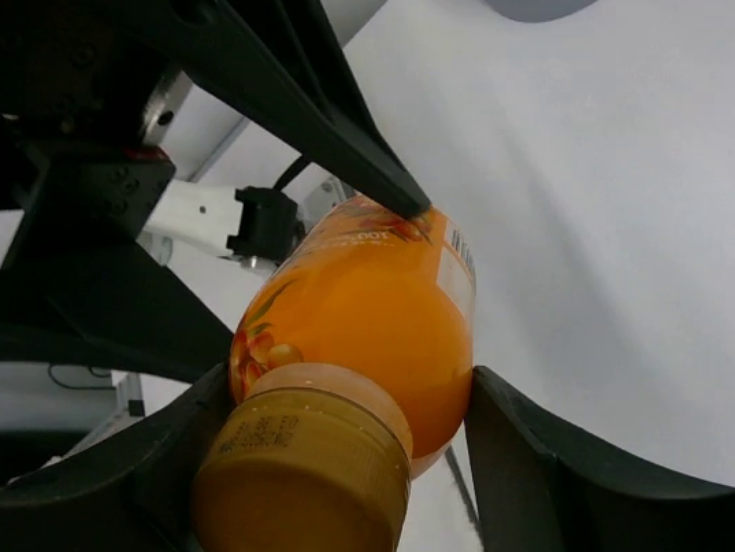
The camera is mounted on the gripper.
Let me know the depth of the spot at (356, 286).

Looks like 124 mm.

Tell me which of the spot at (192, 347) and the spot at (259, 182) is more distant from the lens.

That's the spot at (259, 182).

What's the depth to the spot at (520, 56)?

544 mm from the camera.

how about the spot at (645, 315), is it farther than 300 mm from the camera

yes

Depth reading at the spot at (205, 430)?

108 mm.

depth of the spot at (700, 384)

Approximately 388 mm.

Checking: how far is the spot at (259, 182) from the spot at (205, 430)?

It's about 704 mm.

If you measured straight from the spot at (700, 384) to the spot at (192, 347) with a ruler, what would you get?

Around 369 mm.

